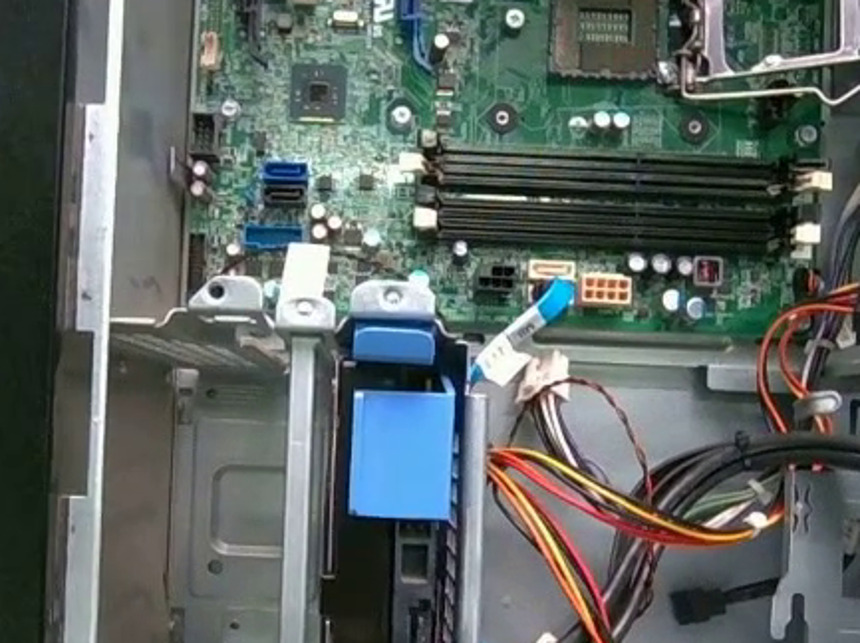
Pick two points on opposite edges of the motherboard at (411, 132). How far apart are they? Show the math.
Actual size ≈ 24.2 cm
Edges: (191, 132), (821, 132)
Apparent size = 821 - 191 = 630 px
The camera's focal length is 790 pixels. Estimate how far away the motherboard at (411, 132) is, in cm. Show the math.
Depth = focal length × actual size / apparent size = 790 × 24.2 / 630 = 30.3 cm
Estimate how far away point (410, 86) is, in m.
0.30
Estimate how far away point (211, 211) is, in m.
0.30
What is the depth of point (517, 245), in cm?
30.2
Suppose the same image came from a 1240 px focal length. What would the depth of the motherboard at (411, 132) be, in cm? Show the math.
Depth = focal length × actual size / apparent size = 1240 × 24.2 / 630 = 47.6 cm
